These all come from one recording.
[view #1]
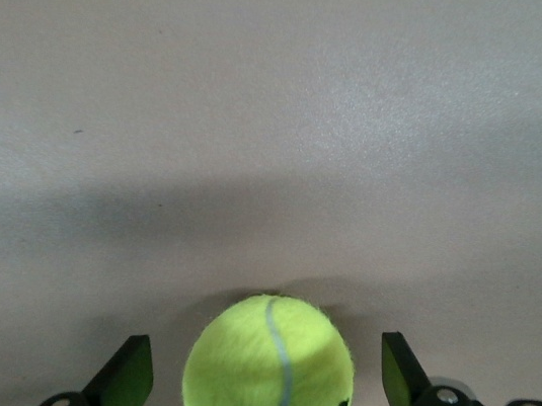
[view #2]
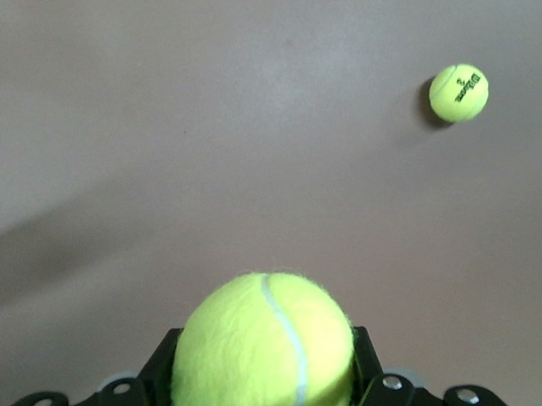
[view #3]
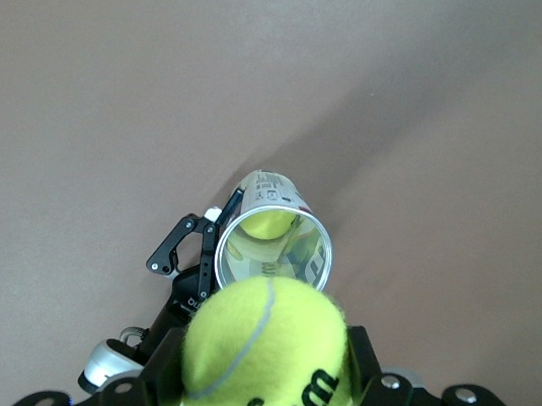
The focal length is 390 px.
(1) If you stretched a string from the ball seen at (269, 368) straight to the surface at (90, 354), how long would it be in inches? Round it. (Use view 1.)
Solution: 4
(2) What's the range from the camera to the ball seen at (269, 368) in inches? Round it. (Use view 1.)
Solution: 5
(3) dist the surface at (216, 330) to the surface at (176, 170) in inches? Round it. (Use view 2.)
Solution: 14
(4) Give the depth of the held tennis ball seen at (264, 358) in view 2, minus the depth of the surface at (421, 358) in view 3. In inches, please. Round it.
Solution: -15
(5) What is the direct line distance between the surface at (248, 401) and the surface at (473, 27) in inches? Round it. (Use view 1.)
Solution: 7
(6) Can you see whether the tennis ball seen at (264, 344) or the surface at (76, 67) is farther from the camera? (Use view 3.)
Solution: surface at (76, 67)
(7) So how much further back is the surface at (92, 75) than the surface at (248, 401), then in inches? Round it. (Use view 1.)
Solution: 2
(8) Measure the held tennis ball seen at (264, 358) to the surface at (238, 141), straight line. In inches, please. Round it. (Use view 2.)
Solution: 15
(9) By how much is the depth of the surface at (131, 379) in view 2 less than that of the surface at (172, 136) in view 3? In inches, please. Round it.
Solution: 12
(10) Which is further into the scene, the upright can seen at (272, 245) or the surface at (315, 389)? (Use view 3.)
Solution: upright can seen at (272, 245)
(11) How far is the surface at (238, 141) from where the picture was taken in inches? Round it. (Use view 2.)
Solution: 18
